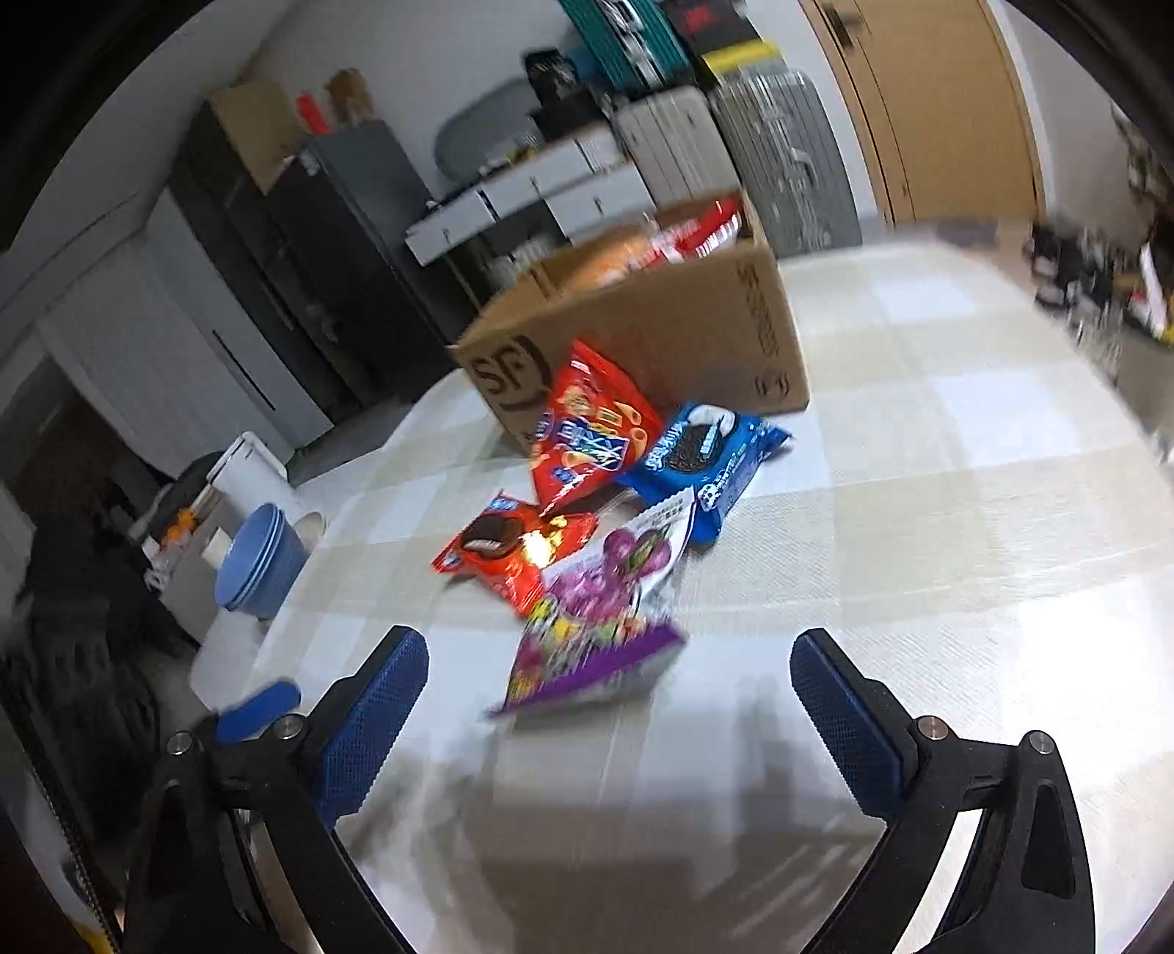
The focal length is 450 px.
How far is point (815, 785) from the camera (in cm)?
12.4
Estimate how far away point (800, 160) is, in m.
1.157
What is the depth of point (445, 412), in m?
0.542
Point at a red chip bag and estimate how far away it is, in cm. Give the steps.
Location: (596, 425)
Endpoints: (533, 474), (628, 378)
Size in the image = √((628 − 533)² + (474 − 378)²) = 135 px
True size ≈ 7.9 cm
Distance = focal length × true size / size in the image = 450 × 7.9 / 135 = 26.3 cm
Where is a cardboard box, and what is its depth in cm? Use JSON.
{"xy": [698, 329], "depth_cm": 23.2}
